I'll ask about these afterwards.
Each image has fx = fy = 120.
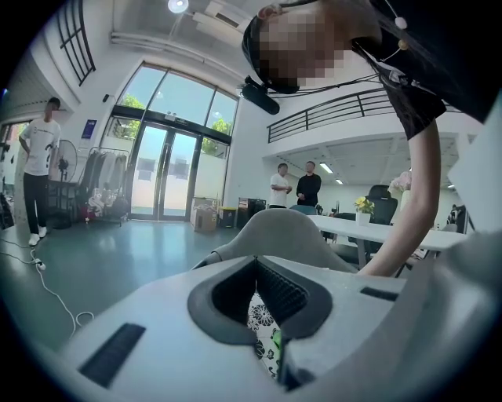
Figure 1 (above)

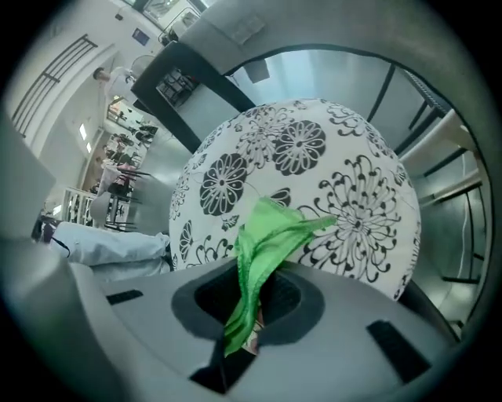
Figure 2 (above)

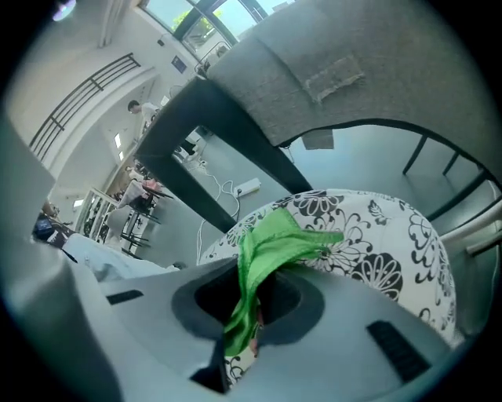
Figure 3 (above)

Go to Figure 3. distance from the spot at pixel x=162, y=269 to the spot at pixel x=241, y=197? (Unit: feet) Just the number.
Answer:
2.7
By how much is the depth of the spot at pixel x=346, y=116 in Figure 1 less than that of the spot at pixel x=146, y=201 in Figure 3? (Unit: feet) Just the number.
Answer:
2.4
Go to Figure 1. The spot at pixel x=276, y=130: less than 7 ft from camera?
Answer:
no
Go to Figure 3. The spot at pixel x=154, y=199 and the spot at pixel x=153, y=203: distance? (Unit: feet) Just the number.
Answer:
0.5
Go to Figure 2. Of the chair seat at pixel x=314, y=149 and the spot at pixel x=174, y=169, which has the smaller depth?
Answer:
chair seat at pixel x=314, y=149
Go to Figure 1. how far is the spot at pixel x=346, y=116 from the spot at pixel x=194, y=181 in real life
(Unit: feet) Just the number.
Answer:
13.7
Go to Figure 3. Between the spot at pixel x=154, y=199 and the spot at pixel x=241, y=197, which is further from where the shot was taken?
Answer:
spot at pixel x=154, y=199
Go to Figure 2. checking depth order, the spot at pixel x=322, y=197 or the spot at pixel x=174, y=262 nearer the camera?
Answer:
spot at pixel x=322, y=197
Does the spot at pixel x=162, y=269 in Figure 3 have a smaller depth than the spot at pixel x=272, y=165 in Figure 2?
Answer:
no
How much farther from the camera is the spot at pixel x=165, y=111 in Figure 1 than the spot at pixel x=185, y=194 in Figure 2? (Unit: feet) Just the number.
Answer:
6.8
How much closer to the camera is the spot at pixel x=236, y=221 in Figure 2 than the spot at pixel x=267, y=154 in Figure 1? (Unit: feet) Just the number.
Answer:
12.1
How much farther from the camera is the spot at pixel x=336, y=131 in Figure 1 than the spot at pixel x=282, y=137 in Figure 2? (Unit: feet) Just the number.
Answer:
6.3
